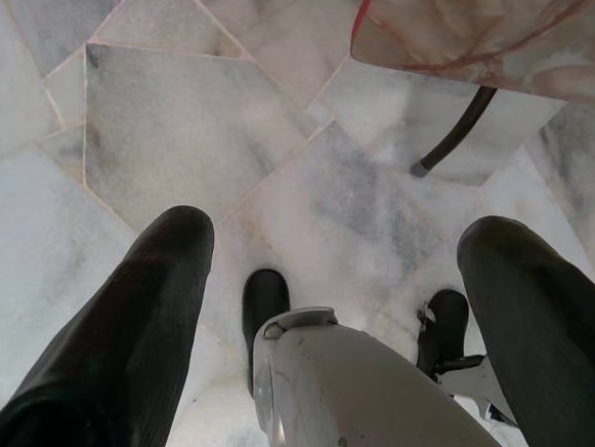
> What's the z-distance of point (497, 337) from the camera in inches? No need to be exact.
3in.
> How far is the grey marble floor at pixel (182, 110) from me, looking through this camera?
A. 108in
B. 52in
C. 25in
C
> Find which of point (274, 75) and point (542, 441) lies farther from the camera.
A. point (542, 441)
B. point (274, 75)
B
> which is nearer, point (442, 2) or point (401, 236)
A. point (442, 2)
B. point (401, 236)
A
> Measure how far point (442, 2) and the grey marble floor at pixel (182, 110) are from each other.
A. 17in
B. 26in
A
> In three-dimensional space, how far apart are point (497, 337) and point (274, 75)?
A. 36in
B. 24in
B
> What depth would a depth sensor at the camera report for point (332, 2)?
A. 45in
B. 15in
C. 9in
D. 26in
D
